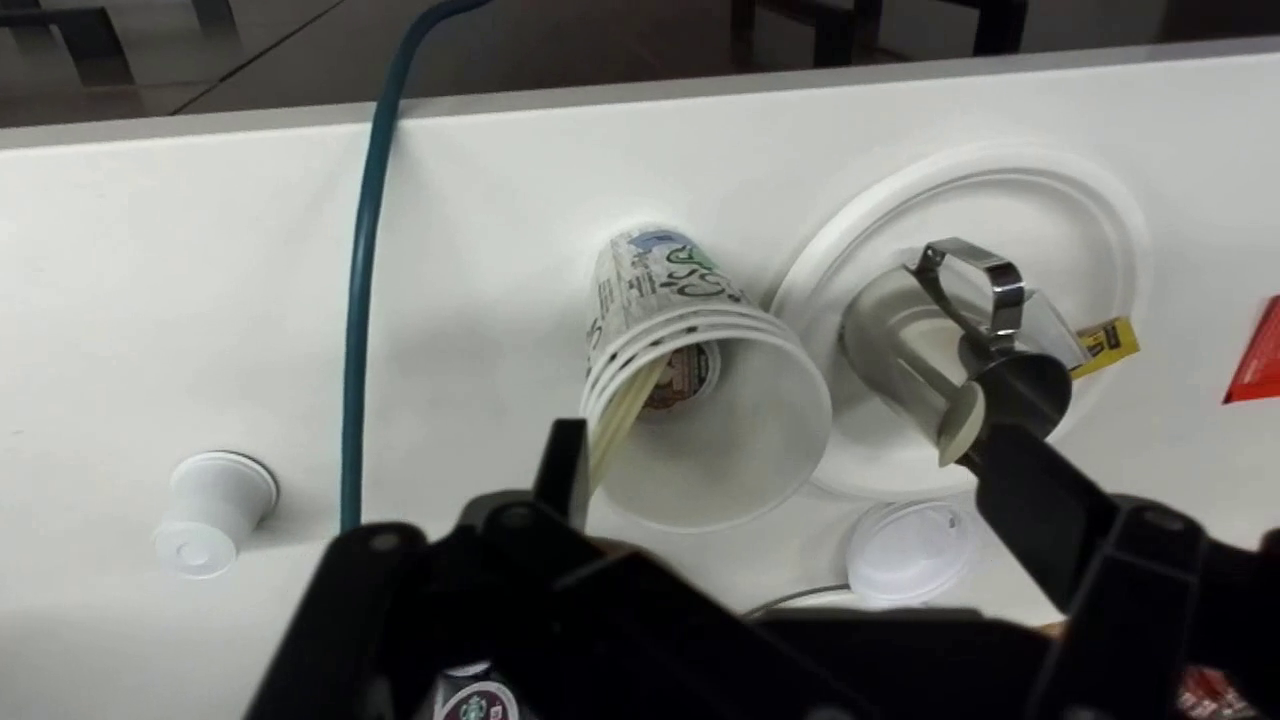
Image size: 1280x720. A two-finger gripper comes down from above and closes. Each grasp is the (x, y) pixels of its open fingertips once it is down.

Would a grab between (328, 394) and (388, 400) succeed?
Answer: Yes

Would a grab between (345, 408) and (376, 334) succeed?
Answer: No

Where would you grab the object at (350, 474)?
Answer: [[327, 302], [401, 310]]

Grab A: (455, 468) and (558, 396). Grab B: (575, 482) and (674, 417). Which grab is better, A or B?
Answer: B

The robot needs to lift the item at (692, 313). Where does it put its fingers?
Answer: [[576, 413], [807, 324]]

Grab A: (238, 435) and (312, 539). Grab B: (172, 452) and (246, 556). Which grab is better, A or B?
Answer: B

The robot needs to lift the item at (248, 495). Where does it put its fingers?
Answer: [[151, 486], [284, 522]]

